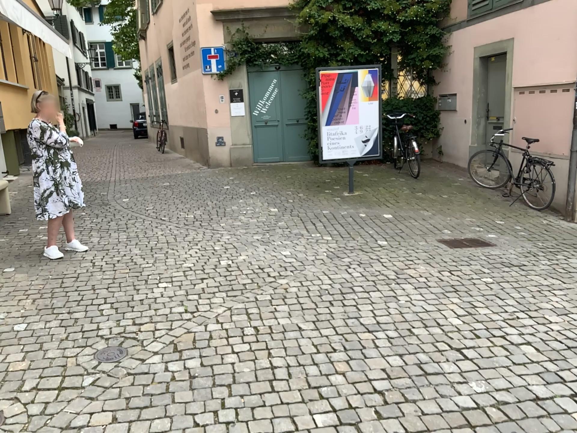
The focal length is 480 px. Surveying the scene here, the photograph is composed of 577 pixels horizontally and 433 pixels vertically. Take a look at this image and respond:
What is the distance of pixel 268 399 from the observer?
8.00ft

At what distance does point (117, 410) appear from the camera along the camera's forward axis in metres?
2.35

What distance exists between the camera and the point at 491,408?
7.81 feet

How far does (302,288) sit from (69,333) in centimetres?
175

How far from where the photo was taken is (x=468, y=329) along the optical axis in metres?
3.21

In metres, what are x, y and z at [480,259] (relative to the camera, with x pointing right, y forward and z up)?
(1.92, 4.72, -0.42)

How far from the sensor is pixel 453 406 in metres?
2.39

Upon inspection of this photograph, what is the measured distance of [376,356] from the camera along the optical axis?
9.39ft

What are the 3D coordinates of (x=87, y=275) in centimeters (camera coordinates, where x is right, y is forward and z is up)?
(-172, 423, -51)

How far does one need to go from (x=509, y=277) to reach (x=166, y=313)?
9.63 feet

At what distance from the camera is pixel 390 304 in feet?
11.9

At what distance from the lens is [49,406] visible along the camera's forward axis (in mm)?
2387

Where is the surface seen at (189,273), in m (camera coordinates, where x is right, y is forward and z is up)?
(-0.85, 4.33, -0.50)

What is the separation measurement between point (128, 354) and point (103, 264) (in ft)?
6.06

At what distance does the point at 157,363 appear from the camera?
2799 millimetres

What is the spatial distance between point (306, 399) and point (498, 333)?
1487mm

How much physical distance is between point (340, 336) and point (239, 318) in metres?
0.74
